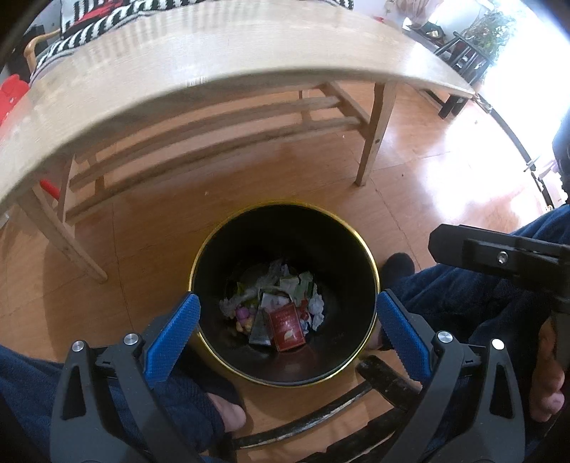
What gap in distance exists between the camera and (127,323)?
1.349 feet

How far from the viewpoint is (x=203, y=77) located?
4.59 inches

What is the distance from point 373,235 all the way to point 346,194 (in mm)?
148

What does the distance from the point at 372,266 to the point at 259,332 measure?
0.246m

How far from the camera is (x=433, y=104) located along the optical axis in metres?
1.098

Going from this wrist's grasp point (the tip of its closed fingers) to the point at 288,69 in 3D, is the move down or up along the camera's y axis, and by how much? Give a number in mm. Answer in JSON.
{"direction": "up", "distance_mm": 159}

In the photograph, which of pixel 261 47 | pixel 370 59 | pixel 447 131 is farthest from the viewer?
pixel 447 131

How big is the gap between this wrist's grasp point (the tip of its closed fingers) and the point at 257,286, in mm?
326

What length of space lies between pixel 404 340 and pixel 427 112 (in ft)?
4.903

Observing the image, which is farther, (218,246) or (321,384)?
(321,384)

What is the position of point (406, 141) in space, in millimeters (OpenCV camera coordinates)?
(548, -405, 818)

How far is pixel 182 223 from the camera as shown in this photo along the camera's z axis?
54.0cm

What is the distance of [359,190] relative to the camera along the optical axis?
65.7 centimetres

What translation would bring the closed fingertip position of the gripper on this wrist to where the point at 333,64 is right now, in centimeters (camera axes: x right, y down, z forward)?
(4.2, -17.9, 1.6)

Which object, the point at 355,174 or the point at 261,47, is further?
the point at 355,174

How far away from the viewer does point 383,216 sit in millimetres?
633

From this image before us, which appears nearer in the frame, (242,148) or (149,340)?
(149,340)

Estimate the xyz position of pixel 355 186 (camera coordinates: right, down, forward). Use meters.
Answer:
(0.225, -0.140, 0.660)

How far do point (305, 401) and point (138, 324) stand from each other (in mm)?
449

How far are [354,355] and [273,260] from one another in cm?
28.1

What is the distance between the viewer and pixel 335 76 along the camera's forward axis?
0.156m

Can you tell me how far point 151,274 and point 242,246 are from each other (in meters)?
0.300

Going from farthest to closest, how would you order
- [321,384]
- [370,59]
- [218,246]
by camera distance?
[321,384], [218,246], [370,59]

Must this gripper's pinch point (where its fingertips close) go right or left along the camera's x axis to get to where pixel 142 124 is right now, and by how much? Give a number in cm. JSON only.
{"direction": "left", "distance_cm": 10.4}

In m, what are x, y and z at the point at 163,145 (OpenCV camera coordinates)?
(-0.244, -0.171, 0.366)

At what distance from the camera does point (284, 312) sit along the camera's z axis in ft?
1.280

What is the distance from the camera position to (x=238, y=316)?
0.401 m
